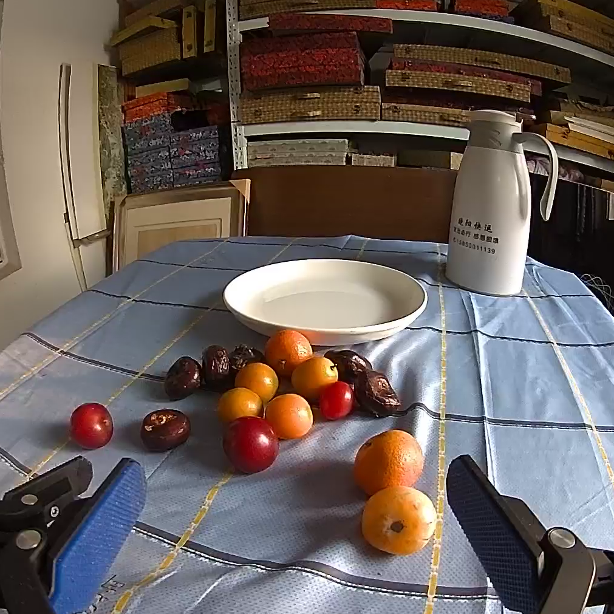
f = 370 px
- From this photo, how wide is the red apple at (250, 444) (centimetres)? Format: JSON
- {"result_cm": 3.7}
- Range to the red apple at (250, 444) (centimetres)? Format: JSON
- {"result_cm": 24.9}
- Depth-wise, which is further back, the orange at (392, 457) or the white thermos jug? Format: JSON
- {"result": "white thermos jug"}
